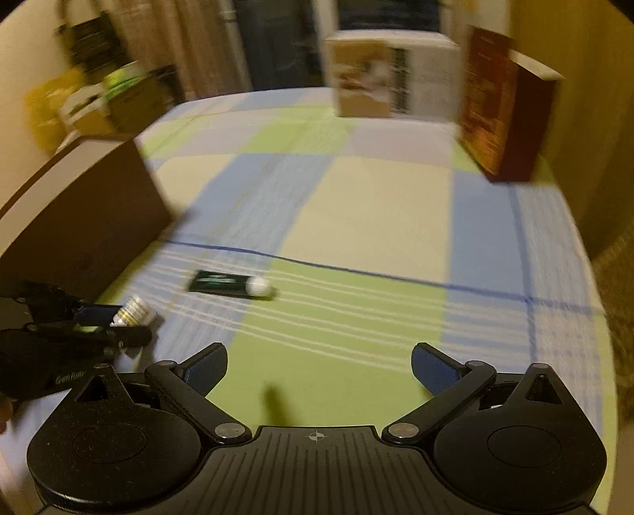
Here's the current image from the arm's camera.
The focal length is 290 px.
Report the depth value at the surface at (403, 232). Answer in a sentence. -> The photo places the surface at (403, 232) at a depth of 25.8 cm.
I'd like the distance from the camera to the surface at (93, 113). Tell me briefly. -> The depth of the surface at (93, 113) is 82.3 cm.
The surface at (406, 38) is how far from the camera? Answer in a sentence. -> The photo places the surface at (406, 38) at a depth of 30.3 cm.
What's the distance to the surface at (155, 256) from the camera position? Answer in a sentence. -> Measured from the camera, the surface at (155, 256) is 28.9 cm away.
